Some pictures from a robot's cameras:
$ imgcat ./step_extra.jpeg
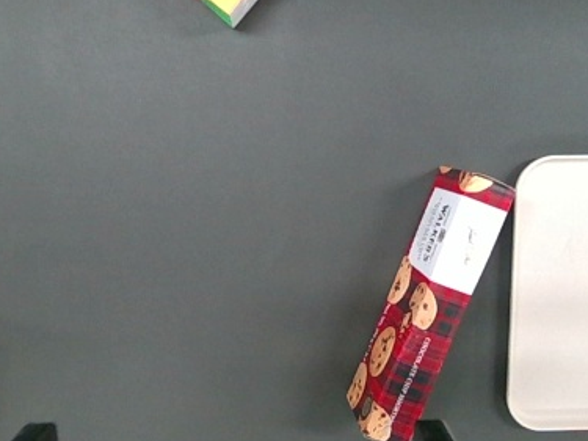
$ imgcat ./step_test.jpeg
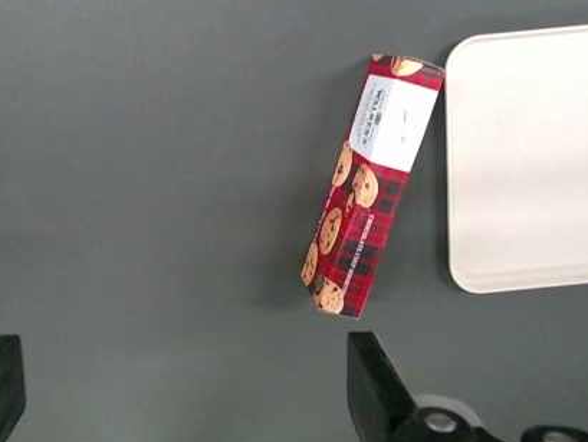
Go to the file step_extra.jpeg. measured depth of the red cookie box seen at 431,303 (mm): 484
